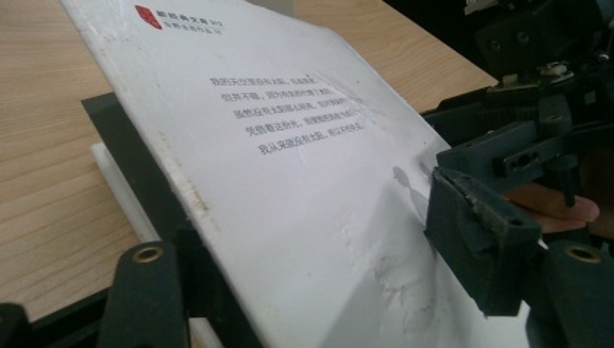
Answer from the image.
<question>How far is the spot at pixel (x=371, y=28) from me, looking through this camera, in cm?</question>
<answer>About 39.4 cm</answer>
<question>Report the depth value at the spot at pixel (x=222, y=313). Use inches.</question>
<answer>About 2.8 in</answer>
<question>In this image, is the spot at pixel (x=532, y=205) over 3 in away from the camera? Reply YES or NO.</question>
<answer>YES</answer>
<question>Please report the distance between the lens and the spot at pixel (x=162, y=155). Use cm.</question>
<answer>About 6.4 cm</answer>
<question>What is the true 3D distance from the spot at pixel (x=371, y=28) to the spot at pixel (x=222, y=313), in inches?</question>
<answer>About 15.7 in</answer>
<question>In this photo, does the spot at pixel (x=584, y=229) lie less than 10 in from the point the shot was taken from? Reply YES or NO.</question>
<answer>YES</answer>
